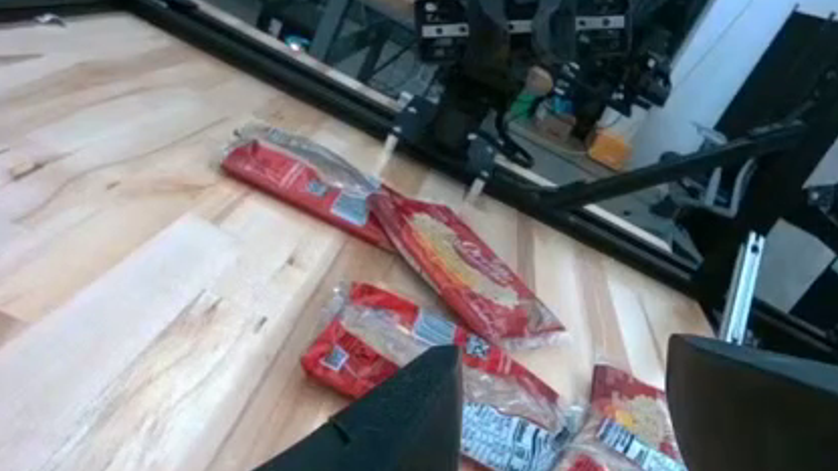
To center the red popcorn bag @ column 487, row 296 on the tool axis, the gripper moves 0.8 inches to the left and 5.7 inches down.
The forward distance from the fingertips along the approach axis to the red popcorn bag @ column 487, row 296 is 14.4 inches.
